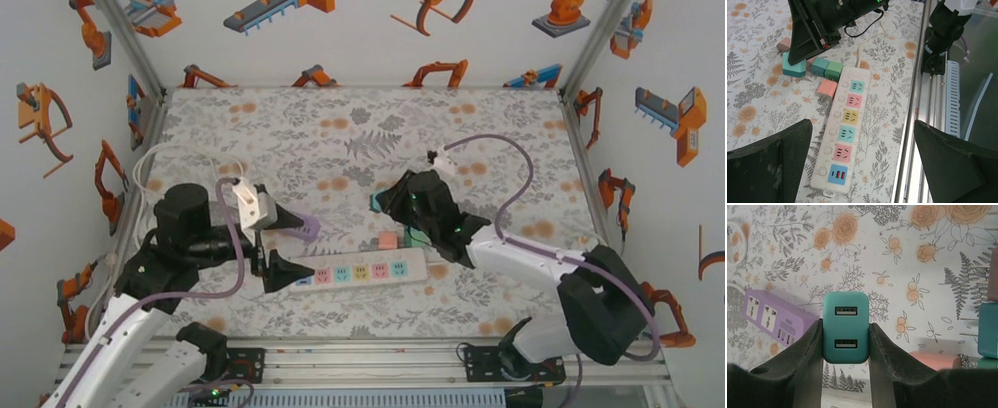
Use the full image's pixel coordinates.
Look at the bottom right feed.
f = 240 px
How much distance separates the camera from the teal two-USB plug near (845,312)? ~5.3 inches
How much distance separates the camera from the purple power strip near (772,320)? ~13.6 inches
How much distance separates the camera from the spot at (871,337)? ~4.7 inches
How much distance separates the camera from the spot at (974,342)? ~8.5 inches
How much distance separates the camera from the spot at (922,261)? ~9.6 inches
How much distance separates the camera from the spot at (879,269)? ~10.8 inches
